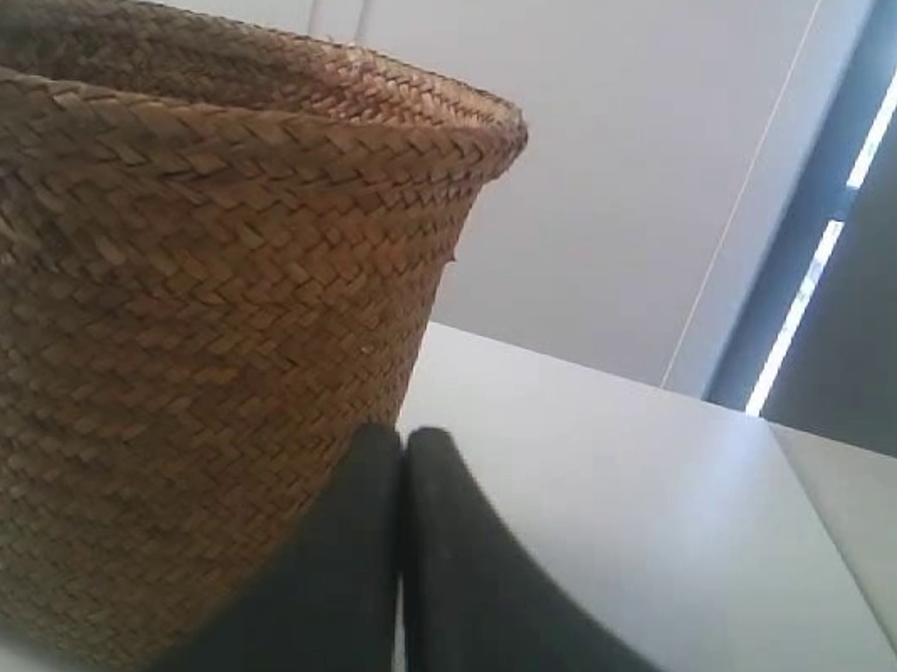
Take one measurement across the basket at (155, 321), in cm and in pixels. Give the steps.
Real size ≈ 30.3 cm
Edges: (69, 655), (206, 16)
Size in the image = √((206 - 69)² + (655 - 16)²) = 654 px
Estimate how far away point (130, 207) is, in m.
0.23
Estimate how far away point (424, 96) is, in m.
0.40
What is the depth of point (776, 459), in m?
0.65
